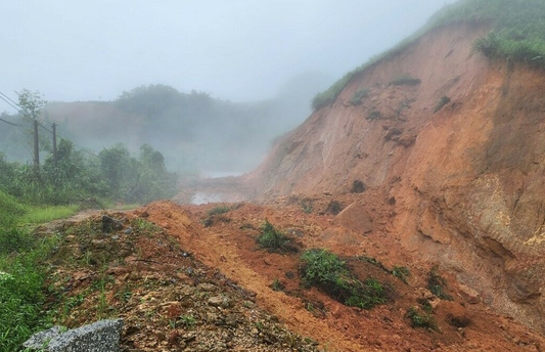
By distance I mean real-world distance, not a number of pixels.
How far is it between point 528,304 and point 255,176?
2537cm

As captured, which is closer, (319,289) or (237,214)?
(319,289)

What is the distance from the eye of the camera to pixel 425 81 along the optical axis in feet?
59.0

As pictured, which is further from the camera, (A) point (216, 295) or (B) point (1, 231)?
(B) point (1, 231)

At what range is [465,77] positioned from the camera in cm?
1396

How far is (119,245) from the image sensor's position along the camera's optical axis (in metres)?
6.36

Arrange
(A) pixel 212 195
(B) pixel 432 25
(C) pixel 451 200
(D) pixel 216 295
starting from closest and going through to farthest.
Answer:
(D) pixel 216 295 < (C) pixel 451 200 < (B) pixel 432 25 < (A) pixel 212 195

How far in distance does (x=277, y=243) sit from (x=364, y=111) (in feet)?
39.5

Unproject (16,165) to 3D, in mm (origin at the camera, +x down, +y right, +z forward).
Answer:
(-632, -15594, 19769)

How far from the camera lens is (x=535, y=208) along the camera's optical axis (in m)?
7.65

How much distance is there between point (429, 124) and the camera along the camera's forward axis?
12.9 meters

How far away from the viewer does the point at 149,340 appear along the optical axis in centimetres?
353

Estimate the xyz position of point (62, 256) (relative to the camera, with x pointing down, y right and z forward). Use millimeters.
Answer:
(1499, -3894, 5945)

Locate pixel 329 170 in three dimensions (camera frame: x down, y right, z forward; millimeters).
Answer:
(-300, 3217, 17662)

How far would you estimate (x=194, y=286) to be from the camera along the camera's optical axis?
520 centimetres

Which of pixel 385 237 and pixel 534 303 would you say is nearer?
pixel 534 303

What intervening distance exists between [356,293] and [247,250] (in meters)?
3.38

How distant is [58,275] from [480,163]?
10.9m

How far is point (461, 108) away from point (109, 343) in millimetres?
12738

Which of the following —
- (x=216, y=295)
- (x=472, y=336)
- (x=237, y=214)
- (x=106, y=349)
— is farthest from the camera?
(x=237, y=214)

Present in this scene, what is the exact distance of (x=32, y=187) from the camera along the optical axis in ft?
52.0

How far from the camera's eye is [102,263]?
226 inches

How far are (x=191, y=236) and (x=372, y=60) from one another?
17.9 meters
